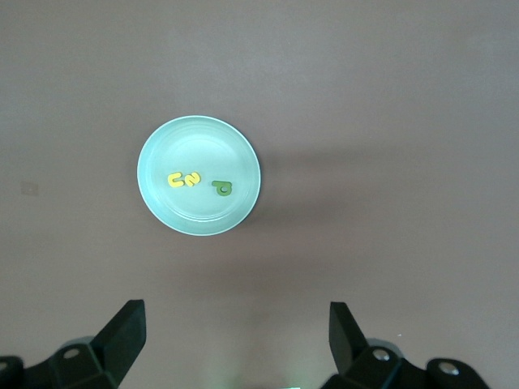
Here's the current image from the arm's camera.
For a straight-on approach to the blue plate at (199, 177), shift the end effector 0.090 m to the left and 0.047 m up.
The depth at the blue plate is 0.524 m.
